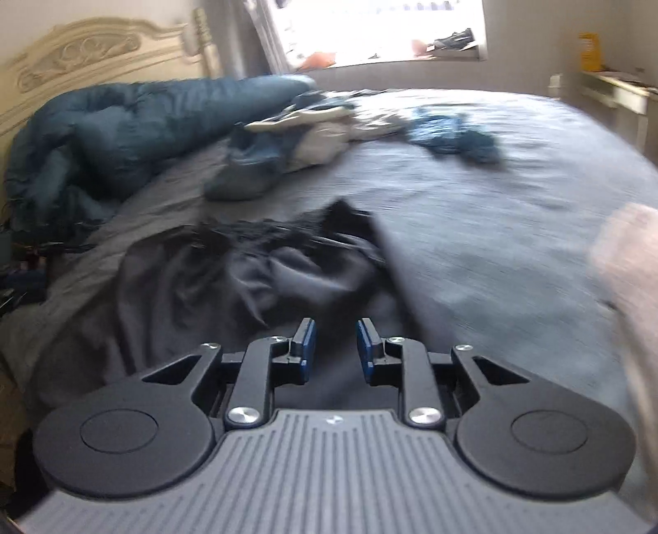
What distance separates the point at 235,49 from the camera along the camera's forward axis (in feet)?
5.88

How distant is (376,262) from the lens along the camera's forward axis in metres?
0.30

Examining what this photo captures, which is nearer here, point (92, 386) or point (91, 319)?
point (92, 386)

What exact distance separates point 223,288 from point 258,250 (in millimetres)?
67

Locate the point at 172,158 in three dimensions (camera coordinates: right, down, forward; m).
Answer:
(-0.575, -0.353, 0.931)

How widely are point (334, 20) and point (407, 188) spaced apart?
239.3cm

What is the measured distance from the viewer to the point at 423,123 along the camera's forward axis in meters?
0.67

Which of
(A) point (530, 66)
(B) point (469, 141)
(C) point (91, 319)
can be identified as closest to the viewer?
(C) point (91, 319)

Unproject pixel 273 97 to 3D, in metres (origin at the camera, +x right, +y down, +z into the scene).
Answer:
(-0.277, -0.727, 1.232)

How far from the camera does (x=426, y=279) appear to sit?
1.020 feet

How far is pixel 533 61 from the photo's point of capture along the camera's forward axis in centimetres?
132.4

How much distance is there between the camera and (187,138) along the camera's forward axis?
933 mm

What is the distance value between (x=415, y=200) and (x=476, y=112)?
58.3 centimetres

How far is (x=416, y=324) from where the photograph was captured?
24.7cm

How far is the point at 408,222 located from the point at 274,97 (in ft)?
3.74

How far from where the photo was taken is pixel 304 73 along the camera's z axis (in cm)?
196.9

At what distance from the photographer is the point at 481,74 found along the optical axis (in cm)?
154.3

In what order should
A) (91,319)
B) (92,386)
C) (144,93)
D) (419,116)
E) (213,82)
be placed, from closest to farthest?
(92,386)
(91,319)
(419,116)
(144,93)
(213,82)

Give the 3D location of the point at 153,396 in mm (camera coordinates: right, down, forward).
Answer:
(-45, 34, 60)

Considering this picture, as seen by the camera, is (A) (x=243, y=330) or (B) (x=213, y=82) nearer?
(A) (x=243, y=330)

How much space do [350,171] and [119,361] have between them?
48.5cm

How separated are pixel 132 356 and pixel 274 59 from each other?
2283 mm

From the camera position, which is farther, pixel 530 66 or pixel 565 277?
pixel 530 66
